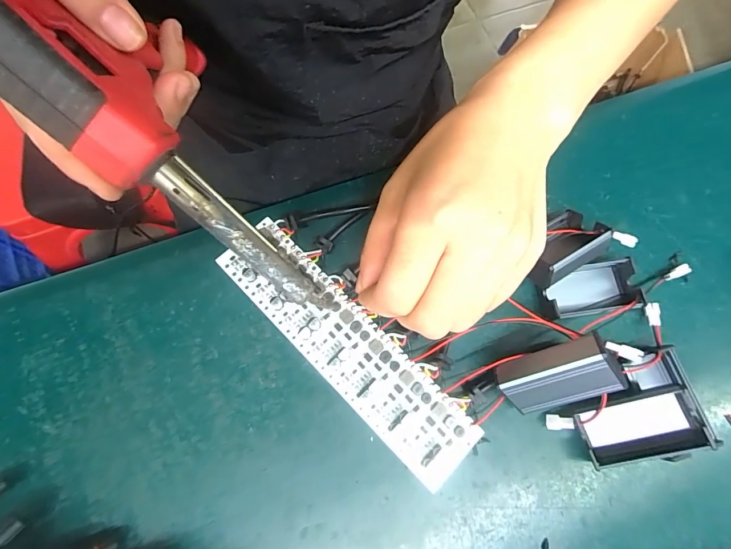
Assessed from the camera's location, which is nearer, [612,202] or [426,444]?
[426,444]

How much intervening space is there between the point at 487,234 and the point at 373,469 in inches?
5.48

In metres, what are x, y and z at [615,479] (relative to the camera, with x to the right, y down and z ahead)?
(0.133, 0.109, 0.203)

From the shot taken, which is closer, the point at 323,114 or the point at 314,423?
the point at 314,423

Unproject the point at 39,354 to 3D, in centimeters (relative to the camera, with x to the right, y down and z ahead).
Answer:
(-18.4, 4.5, 21.6)

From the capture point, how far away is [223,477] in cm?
20.1

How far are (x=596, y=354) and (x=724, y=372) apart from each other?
11.8 centimetres

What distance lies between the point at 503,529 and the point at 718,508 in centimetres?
11.3

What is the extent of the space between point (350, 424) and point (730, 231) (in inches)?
10.33

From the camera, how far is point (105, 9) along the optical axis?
15.5 cm

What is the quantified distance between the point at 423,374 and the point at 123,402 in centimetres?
16.7

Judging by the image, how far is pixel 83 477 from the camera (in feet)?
0.66

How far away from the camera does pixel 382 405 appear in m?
0.21

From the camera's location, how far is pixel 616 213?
0.795ft

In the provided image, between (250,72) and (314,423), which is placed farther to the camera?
(250,72)

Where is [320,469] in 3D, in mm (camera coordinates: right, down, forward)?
(-24, 104, 205)

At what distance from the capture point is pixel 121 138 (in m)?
0.14

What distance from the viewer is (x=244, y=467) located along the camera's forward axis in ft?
0.67

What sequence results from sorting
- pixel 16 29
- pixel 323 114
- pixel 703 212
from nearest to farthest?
1. pixel 16 29
2. pixel 703 212
3. pixel 323 114

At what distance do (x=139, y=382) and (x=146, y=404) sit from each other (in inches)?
0.52

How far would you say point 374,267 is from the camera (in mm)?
200

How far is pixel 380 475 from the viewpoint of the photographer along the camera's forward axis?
0.20m

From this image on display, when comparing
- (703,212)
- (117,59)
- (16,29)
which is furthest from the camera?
(703,212)
